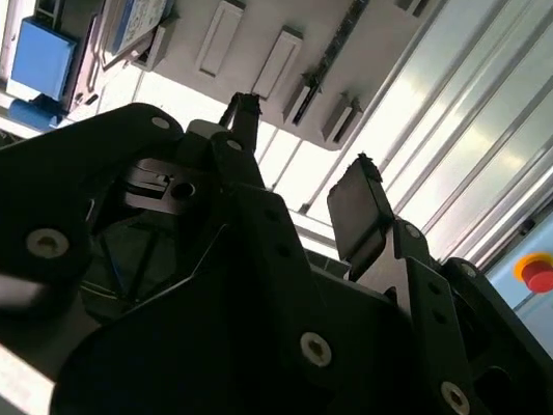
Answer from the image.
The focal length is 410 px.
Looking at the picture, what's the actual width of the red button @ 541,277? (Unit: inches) 1 in wide.
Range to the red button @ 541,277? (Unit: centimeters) 37 cm from the camera.
